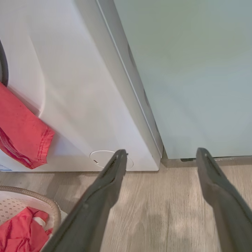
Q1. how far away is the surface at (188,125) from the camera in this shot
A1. 29.3 cm

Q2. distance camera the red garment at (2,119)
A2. 35.4 cm

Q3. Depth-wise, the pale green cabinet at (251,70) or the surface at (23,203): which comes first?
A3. the pale green cabinet at (251,70)

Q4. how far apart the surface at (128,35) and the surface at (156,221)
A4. 39.8 cm

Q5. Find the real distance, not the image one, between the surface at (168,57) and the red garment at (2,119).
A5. 32.1 cm

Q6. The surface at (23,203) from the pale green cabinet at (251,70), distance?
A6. 57.4 cm

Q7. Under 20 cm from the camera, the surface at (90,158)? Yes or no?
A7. no

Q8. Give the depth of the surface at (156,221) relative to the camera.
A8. 40.1 cm

